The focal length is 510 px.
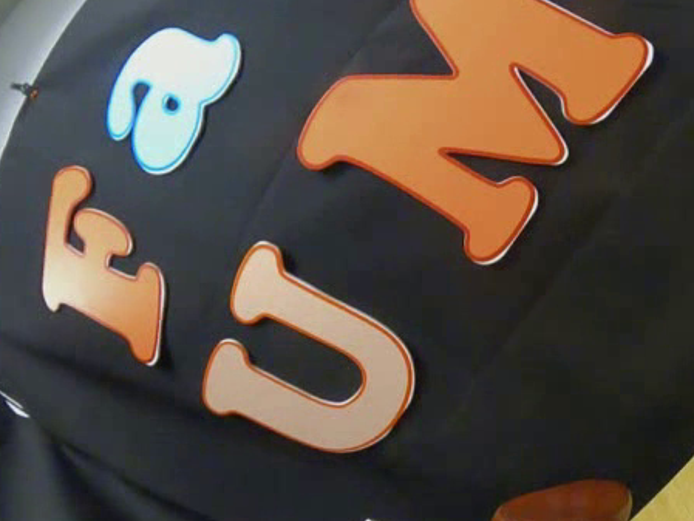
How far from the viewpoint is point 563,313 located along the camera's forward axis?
57.4 cm

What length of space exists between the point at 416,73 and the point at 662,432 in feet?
2.156

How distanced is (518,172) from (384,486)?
57.4 cm

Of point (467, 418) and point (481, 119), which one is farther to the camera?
point (467, 418)

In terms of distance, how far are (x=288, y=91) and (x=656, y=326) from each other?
59.9cm

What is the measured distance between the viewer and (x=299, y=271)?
0.659m

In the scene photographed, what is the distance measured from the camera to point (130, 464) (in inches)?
32.88

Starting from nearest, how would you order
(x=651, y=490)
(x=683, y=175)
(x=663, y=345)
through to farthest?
(x=683, y=175), (x=663, y=345), (x=651, y=490)

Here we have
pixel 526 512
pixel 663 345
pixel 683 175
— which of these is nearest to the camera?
pixel 526 512

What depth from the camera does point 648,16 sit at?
0.466 m

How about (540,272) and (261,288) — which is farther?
(261,288)

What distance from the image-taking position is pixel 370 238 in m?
0.623

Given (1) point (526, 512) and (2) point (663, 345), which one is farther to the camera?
(2) point (663, 345)

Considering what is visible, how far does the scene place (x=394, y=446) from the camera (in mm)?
688

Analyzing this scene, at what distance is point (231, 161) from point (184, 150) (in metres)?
0.088

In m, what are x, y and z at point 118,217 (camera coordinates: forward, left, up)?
(0.738, 0.377, 0.093)

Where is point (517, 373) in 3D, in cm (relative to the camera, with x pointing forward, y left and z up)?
(60.9, -22.3, -17.0)

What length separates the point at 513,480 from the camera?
0.652 meters

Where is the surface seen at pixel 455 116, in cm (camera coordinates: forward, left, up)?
(56.0, -11.5, 19.6)

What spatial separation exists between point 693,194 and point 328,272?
0.478m

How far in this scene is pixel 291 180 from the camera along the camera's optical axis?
637mm

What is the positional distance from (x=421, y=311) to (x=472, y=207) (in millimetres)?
163

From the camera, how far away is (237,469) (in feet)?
2.584
